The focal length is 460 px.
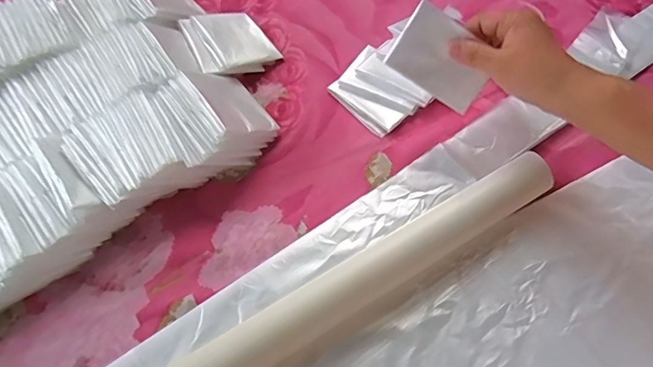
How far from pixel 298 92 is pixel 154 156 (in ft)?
0.51

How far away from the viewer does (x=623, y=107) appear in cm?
30.0

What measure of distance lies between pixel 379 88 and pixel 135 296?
28.9 centimetres

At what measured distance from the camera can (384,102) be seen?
46.0 centimetres

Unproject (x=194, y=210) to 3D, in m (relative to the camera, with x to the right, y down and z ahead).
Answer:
(-0.116, 0.024, 0.443)

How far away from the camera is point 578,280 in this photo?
0.35 meters

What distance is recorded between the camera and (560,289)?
1.162ft

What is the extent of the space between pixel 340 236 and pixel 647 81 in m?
0.35

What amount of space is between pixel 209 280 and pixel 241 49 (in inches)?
9.45

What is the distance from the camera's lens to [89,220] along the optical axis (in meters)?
0.41

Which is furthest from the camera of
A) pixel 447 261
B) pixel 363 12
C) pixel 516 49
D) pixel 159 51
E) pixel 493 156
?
pixel 363 12

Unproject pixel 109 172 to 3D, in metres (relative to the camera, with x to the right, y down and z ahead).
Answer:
(-0.177, -0.009, 0.420)

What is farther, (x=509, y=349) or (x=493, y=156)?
(x=493, y=156)

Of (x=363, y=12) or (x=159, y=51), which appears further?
(x=363, y=12)

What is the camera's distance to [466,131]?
43.0 cm

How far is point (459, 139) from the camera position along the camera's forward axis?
42.8 centimetres

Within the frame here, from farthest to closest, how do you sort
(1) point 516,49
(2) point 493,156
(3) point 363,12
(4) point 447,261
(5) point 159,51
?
(3) point 363,12 → (5) point 159,51 → (2) point 493,156 → (4) point 447,261 → (1) point 516,49

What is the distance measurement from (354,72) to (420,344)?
276 millimetres

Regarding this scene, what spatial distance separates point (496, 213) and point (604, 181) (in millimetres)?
112

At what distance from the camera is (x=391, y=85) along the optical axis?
462mm

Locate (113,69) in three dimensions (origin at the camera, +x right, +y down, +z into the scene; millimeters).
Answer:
(-191, -106, 465)

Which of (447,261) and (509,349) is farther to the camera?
(447,261)

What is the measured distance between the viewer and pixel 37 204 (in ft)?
1.36
